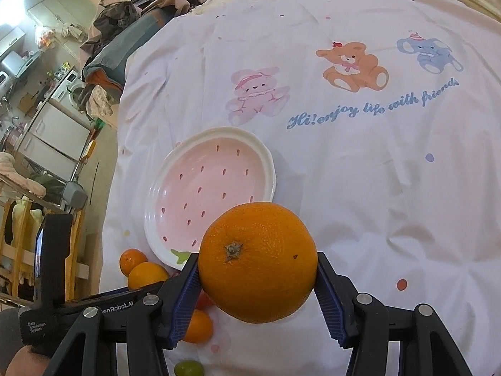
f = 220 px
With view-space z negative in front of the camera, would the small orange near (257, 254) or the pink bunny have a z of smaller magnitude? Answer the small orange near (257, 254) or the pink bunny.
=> The small orange
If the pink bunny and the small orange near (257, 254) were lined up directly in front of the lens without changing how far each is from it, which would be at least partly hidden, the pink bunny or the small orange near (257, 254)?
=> The pink bunny
